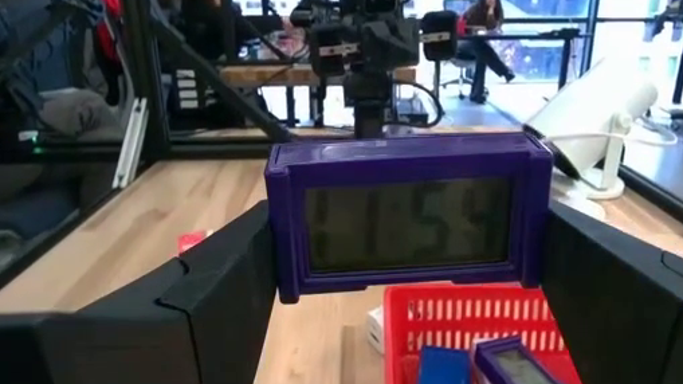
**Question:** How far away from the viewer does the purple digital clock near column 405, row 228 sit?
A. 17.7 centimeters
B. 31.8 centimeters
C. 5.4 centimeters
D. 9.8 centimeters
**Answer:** D

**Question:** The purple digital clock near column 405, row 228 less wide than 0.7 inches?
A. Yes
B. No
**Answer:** B

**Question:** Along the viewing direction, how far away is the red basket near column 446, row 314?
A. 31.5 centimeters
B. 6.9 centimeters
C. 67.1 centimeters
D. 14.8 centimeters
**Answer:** A

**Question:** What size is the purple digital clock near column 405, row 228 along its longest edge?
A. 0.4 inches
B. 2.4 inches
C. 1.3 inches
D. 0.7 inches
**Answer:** B

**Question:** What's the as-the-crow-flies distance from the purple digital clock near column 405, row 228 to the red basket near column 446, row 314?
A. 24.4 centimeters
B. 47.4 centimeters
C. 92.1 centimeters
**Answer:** A

